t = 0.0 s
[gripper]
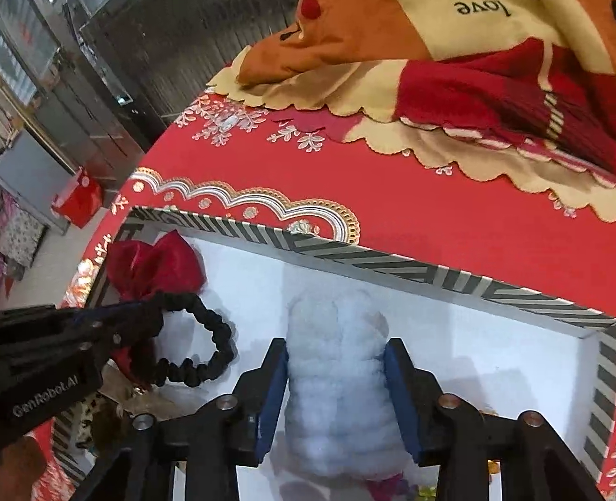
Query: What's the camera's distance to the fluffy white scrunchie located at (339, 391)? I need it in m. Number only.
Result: 0.103
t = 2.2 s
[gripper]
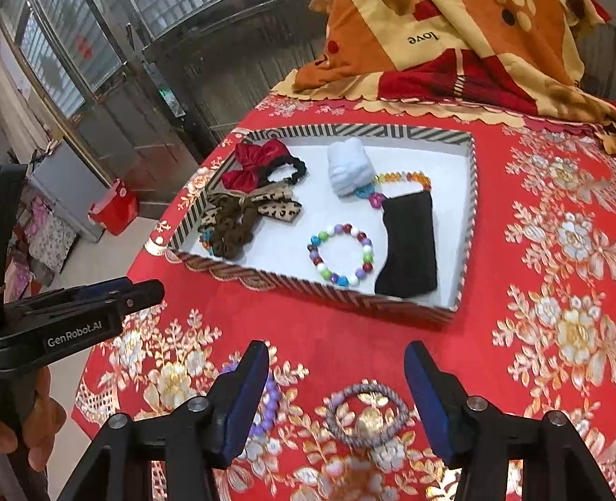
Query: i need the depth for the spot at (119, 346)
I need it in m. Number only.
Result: 0.324
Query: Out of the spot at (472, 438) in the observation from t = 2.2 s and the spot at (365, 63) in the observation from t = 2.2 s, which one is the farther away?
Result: spot at (365, 63) in the observation from t = 2.2 s
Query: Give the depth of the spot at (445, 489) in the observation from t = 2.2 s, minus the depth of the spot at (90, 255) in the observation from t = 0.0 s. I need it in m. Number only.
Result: -0.096
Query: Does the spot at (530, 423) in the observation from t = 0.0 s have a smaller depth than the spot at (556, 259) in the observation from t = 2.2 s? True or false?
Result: True.
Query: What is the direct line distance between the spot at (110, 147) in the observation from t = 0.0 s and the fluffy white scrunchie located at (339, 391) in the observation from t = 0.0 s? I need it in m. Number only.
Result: 1.579
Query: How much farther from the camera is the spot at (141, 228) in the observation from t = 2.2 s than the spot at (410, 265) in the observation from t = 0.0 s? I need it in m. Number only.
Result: 1.923
